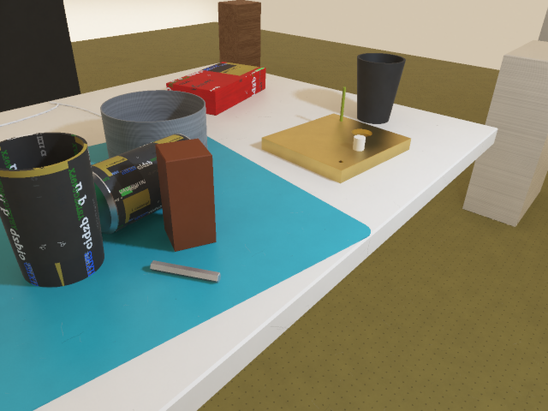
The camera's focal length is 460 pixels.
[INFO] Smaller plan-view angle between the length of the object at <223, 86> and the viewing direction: 25°
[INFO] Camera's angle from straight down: 60°
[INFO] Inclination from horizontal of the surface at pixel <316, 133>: 0°
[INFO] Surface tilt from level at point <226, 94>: 90°
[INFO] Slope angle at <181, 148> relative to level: 0°
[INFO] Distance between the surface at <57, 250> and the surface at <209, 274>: 12 centimetres
